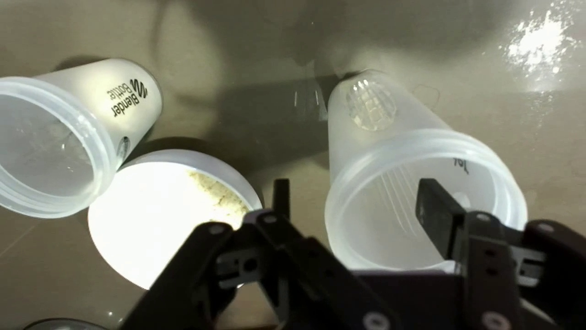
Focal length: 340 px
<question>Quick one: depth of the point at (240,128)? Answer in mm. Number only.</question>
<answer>336</answer>
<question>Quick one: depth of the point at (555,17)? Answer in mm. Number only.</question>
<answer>282</answer>
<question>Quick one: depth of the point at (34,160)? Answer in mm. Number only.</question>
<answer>251</answer>
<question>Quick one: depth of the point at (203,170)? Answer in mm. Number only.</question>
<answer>283</answer>
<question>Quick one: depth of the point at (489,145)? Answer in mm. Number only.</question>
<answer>338</answer>
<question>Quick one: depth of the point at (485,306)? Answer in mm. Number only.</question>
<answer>73</answer>
